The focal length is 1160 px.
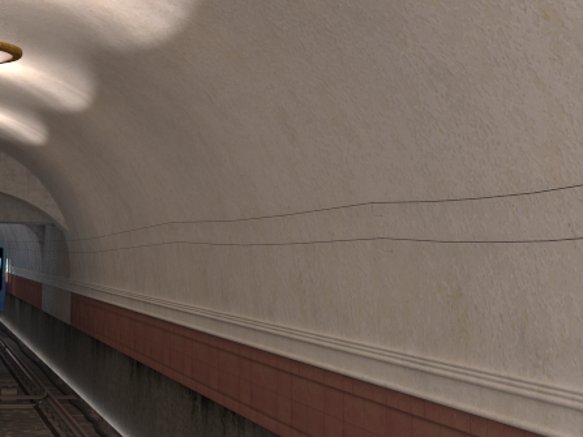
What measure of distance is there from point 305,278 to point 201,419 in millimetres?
4339

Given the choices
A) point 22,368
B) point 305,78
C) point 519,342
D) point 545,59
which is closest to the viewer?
point 545,59

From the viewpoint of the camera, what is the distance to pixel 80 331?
22762mm

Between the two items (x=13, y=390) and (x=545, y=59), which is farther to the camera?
(x=13, y=390)

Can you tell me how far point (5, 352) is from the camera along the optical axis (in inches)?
1204

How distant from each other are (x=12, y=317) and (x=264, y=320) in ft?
98.7

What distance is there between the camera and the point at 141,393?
16.5 m

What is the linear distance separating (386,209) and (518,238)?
1.56 metres

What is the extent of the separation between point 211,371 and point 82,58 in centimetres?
357

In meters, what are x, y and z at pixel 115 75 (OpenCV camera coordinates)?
(-1.71, -1.40, 11.13)

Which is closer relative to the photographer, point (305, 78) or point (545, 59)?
point (545, 59)

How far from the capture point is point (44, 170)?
20.7 metres

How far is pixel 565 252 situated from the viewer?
18.5 feet

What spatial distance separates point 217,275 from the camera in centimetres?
1201

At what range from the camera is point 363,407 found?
27.1ft

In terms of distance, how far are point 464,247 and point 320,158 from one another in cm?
185

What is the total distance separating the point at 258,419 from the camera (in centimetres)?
1064

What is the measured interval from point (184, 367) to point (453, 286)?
7.16 metres

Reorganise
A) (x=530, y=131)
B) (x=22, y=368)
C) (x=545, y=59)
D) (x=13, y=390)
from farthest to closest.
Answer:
(x=22, y=368)
(x=13, y=390)
(x=530, y=131)
(x=545, y=59)

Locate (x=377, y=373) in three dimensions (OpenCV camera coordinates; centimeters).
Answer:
(56, 103, 798)

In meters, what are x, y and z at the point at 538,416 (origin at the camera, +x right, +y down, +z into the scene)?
(1.20, 0.97, 6.02)

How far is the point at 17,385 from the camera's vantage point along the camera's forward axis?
24.9 metres

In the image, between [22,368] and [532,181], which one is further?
[22,368]
